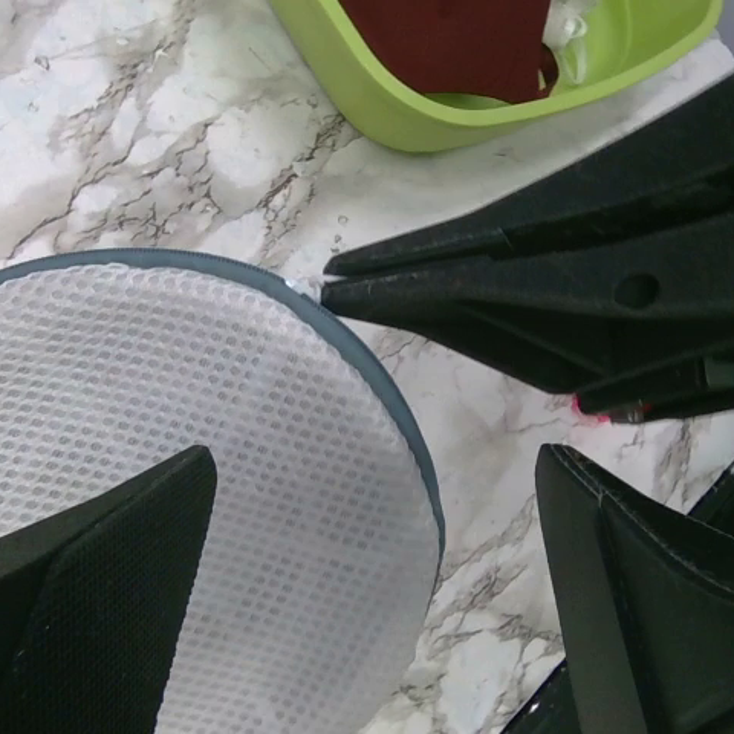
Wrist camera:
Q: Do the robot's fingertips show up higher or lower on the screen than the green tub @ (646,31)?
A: Lower.
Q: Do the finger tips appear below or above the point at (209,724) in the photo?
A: Above.
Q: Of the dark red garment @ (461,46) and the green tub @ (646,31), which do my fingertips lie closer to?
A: The dark red garment.
